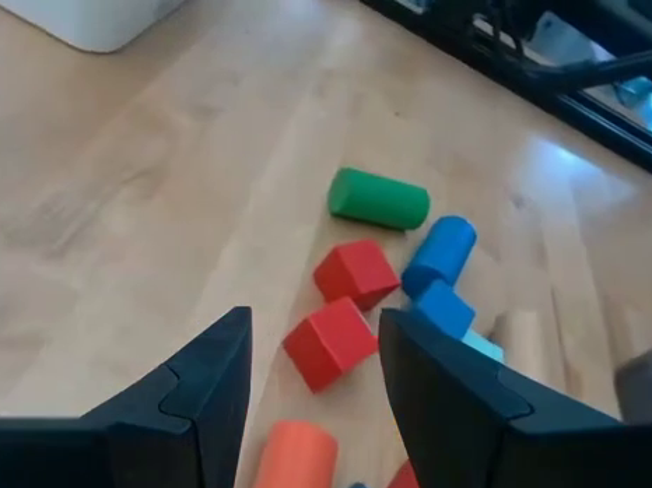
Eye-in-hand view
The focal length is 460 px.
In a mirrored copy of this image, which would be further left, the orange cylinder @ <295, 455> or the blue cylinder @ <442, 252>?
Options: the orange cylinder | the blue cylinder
the blue cylinder
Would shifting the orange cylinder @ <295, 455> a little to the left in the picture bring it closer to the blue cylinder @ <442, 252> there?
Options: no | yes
no
